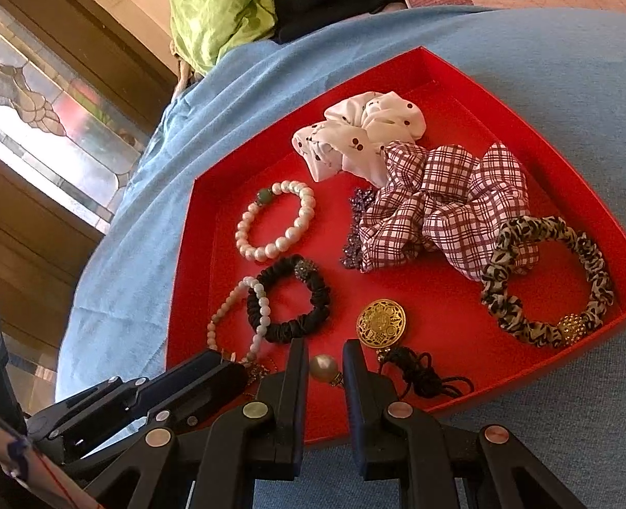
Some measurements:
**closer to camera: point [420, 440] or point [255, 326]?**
point [420, 440]

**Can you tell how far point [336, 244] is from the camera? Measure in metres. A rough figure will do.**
approximately 0.19 meters

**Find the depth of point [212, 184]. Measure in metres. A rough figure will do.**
approximately 0.29 meters

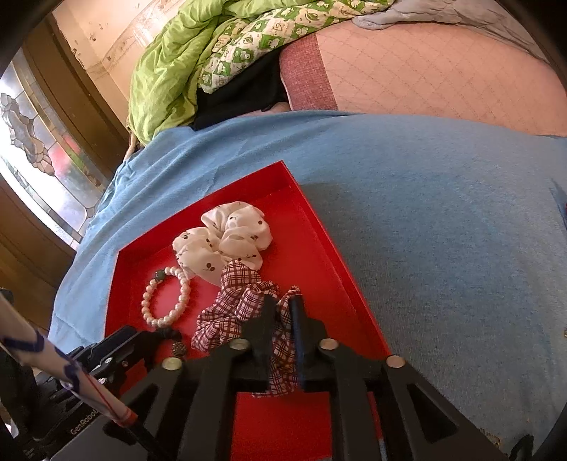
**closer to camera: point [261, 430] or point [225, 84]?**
point [261, 430]

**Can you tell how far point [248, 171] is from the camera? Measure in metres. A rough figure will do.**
approximately 0.28 meters

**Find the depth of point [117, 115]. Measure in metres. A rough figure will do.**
approximately 0.68 meters

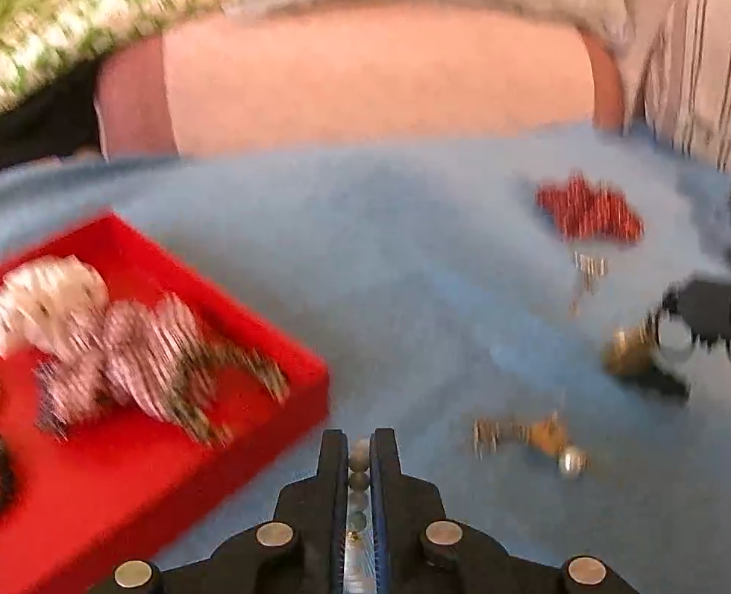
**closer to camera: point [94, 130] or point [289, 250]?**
point [289, 250]

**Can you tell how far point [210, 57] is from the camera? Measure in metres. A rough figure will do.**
approximately 0.47 meters

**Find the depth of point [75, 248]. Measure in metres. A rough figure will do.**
approximately 0.29 meters

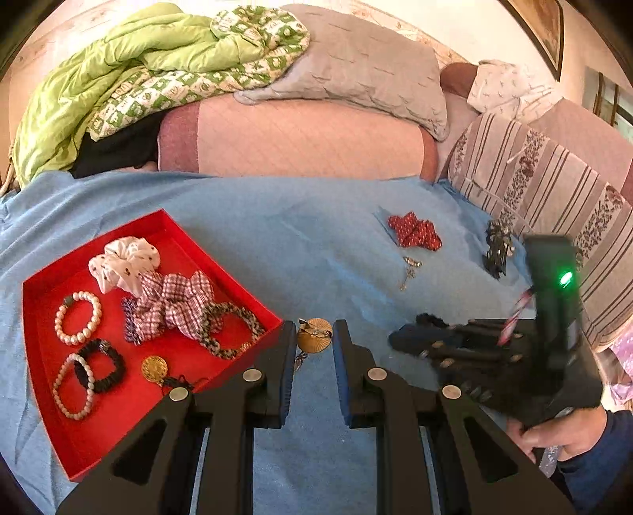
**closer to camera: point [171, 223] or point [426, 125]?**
point [171, 223]

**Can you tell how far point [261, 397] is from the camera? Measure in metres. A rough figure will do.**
approximately 0.07 meters

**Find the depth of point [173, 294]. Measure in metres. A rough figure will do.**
approximately 0.20 meters

